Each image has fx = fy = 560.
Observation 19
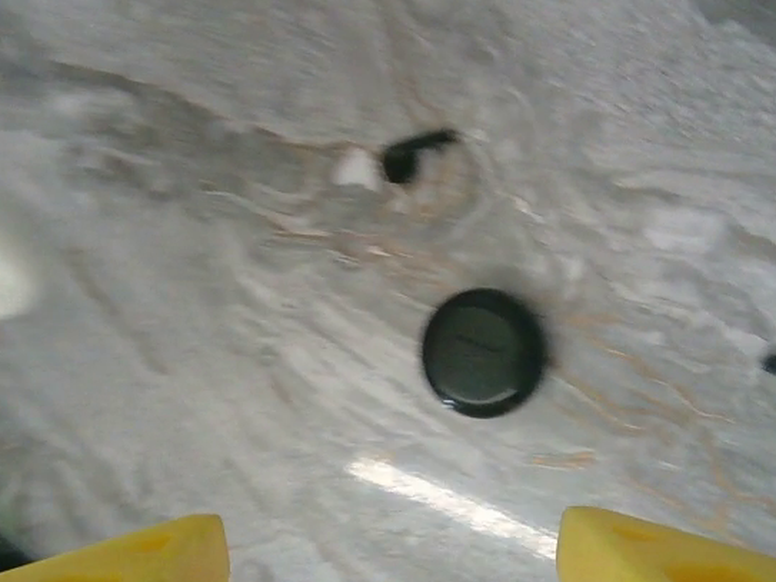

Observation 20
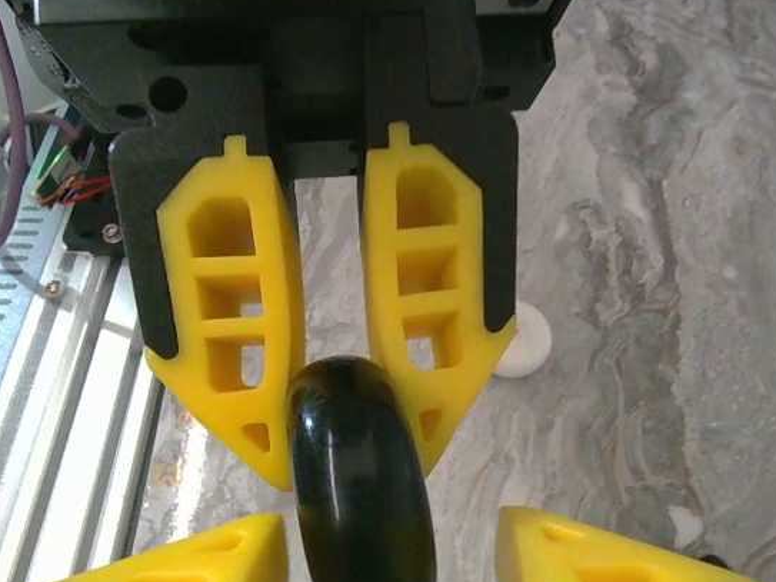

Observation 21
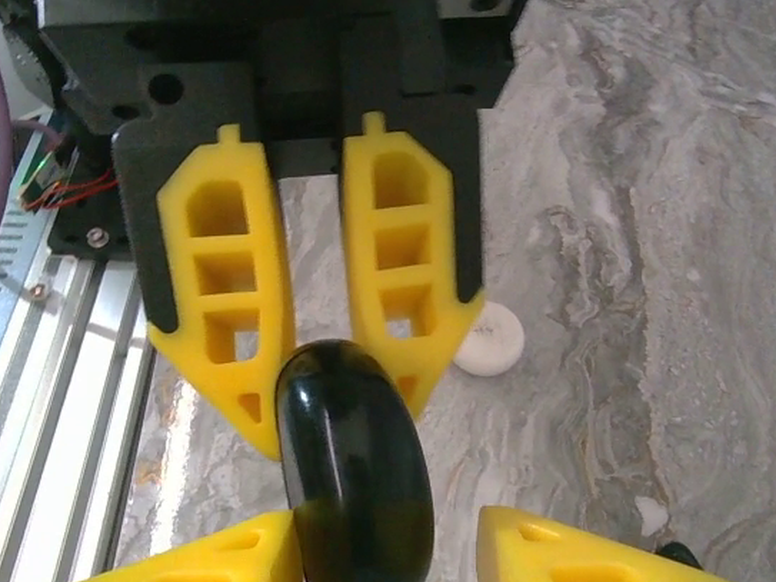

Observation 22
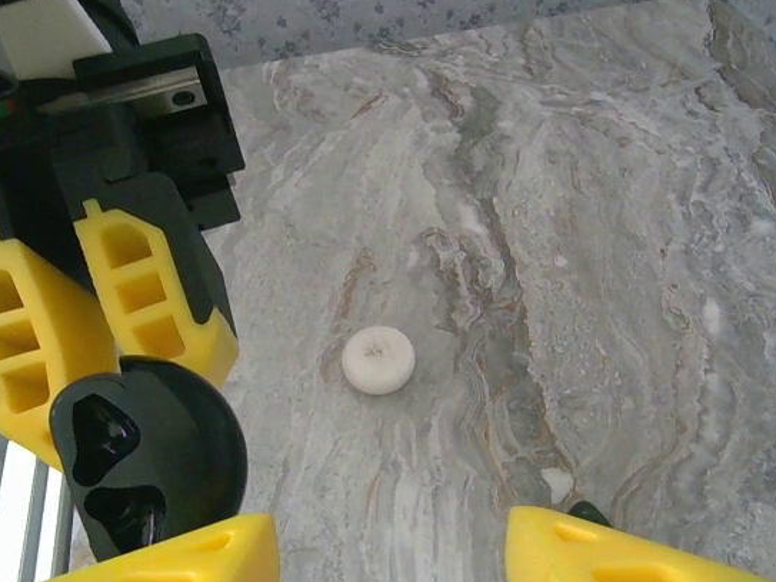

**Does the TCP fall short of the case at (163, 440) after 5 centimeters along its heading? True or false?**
False

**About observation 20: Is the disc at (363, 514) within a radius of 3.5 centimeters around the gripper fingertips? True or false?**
True

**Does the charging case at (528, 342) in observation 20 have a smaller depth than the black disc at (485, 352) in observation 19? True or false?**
False

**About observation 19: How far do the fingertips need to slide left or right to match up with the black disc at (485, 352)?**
Right: 3.5 centimeters

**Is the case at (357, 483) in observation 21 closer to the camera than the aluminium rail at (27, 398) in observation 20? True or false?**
True

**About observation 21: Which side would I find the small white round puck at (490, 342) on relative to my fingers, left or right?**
Right

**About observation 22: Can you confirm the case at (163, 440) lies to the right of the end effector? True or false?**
False

